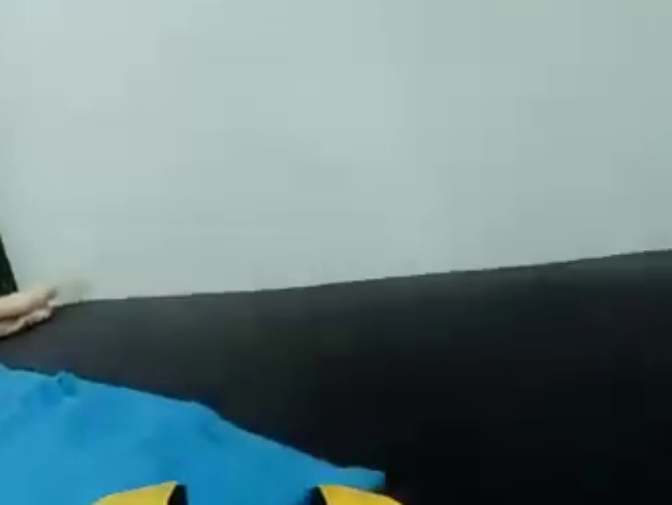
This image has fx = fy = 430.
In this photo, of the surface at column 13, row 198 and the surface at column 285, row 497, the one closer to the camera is the surface at column 285, row 497.
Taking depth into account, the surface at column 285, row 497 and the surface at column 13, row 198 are 1.001 m apart.
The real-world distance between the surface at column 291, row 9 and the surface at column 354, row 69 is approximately 0.103 m.
